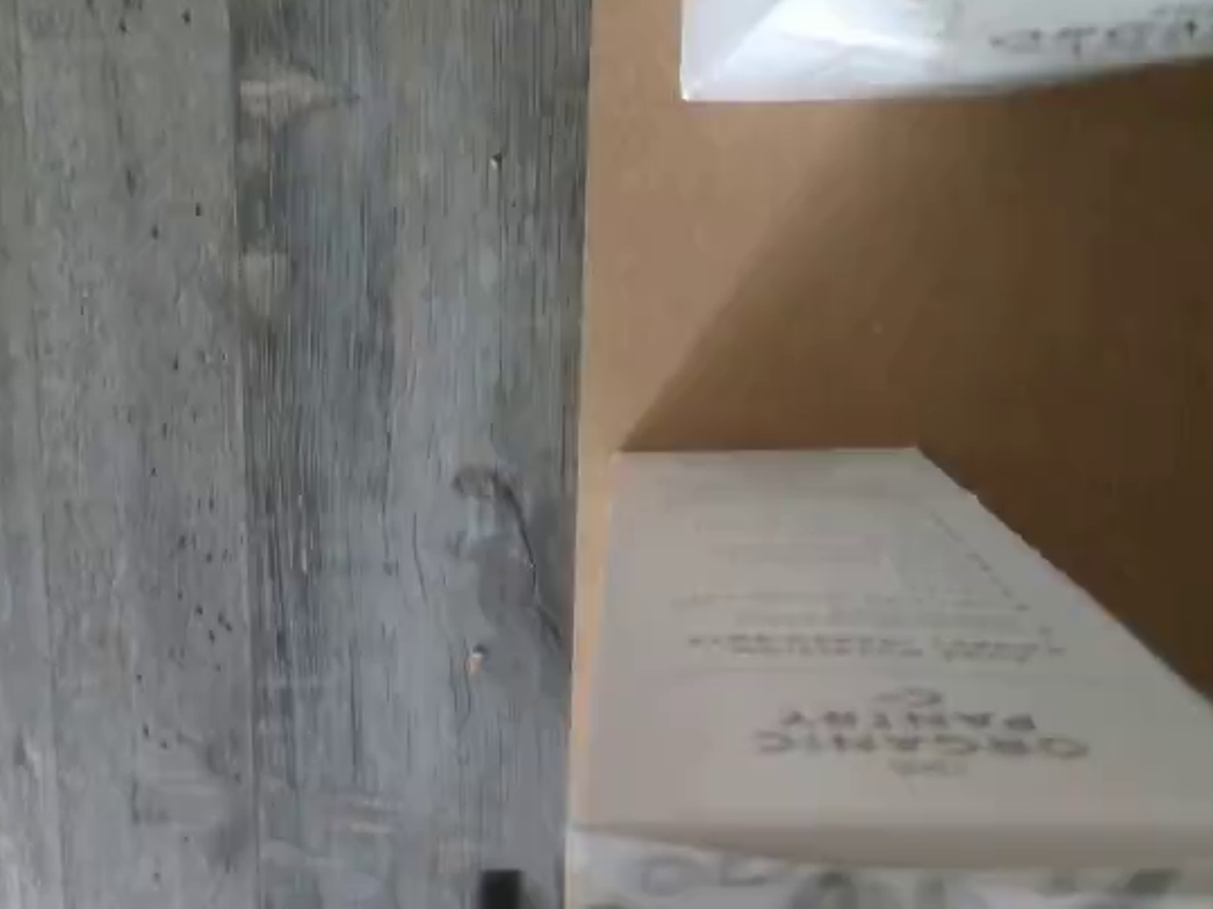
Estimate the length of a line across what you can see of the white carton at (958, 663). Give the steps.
Actual size: about 6.4 cm
Opposite edges: (599, 638), (1185, 680)
Apparent size = sqrt((1185 - 599)^2 + (680 - 638)^2) = 588 px
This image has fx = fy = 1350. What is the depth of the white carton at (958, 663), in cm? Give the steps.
Distance from the camera = focal length * actual size / apparent size = 1350 * 6.4 / 588 = 14.7 cm
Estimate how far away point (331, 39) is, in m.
0.351
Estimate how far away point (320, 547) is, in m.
0.373
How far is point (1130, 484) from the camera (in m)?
0.290
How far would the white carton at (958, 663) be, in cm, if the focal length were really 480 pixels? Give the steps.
Distance from the camera = focal length * actual size / apparent size = 480 * 6.4 / 588 = 5.2 cm
